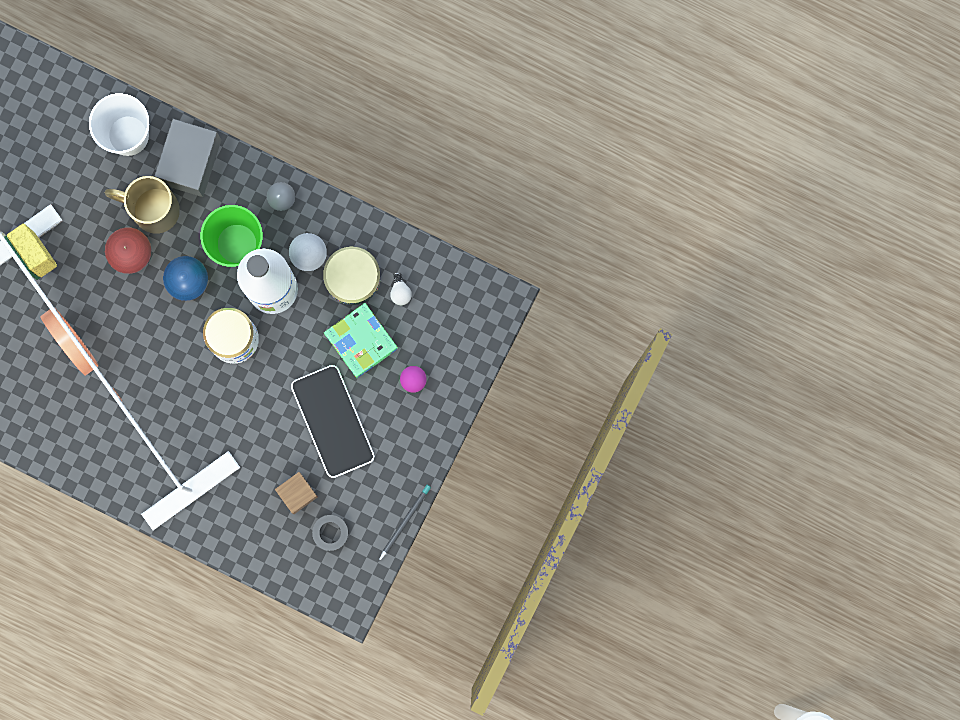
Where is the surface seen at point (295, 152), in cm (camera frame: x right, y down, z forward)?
(-33.4, -37.6, 517.9)

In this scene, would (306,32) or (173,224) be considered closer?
(173,224)

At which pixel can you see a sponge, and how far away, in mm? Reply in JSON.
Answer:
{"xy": [30, 251], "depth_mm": 4164}

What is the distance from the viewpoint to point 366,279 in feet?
14.005

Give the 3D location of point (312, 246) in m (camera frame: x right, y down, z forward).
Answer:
(-0.249, -0.169, 4.253)

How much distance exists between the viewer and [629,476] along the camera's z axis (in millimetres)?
5131

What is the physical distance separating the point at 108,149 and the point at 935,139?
5.527 feet

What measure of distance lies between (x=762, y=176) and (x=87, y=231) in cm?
140.9

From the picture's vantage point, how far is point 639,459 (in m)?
5.133

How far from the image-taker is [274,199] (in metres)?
4.274

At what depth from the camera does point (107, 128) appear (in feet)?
14.117

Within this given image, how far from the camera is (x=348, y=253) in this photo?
4.272m

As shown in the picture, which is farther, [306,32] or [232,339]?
[306,32]

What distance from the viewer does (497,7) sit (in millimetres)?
5201

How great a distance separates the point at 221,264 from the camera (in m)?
4.205

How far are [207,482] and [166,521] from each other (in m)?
0.086

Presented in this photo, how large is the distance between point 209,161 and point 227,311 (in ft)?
0.782

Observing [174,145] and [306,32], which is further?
[306,32]
